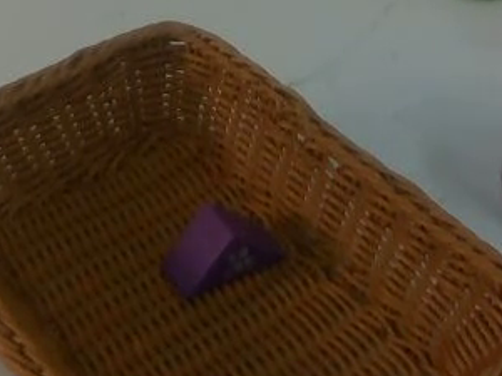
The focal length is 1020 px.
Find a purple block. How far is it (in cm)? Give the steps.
Location: (225, 246)
Edges: (181, 293), (253, 221)
Apparent size = √((253 − 181)² + (293 − 221)²) = 102 px
True size ≈ 5.3 cm
Depth = focal length × true size ÷ apparent size = 1020 × 5.3 ÷ 102 = 53.0 cm
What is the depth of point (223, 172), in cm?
58.9
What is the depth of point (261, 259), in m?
0.530
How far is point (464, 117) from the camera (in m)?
0.614
